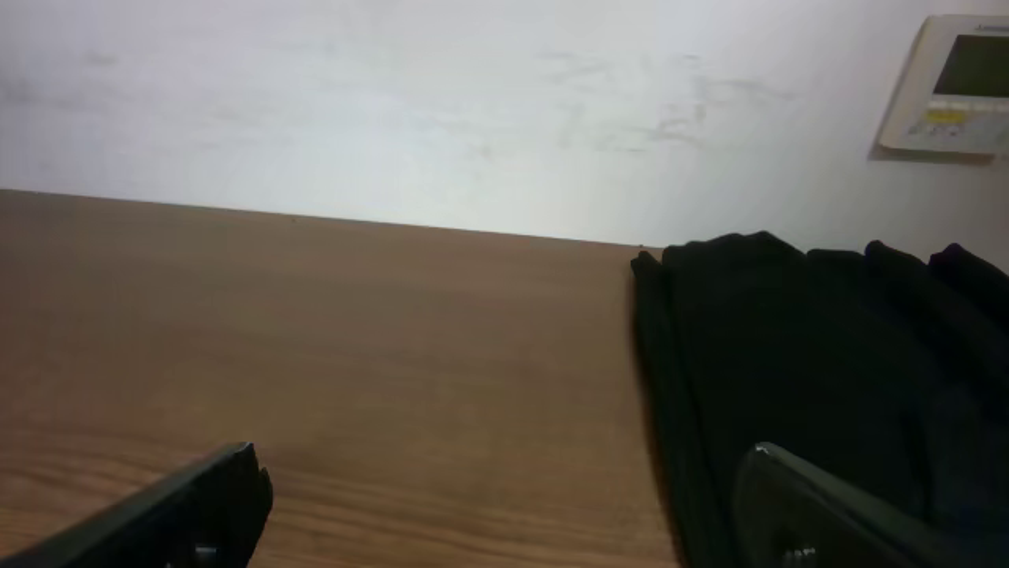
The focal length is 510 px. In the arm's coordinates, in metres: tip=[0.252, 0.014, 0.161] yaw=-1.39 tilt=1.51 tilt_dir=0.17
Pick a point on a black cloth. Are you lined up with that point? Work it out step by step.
Black cloth: pixel (825, 352)
Spot straight below the gripper: below the picture
Gap right in the picture ≈ 0.272 m
Gap up in the picture ≈ 0.270 m
Picture right, in the arm's axes = (cos(yaw), sin(yaw)) = (cos(-1.39), sin(-1.39)) = (0.180, -0.984)
Picture up, in the arm's axes = (-sin(yaw), cos(yaw)) = (0.984, 0.180)
Move = gap right * picture right + gap up * picture up = 0.272 * (0.180, -0.984) + 0.270 * (0.984, 0.180) = (0.315, -0.219) m
Goal = tip + move = (0.252, 0.014) + (0.315, -0.219) = (0.567, -0.205) m
Length of the move = sqrt(0.315^2 + (-0.219)^2) = 0.384 m
Lined up (within 0.02 m)? 0.384 >= 0.02, so no
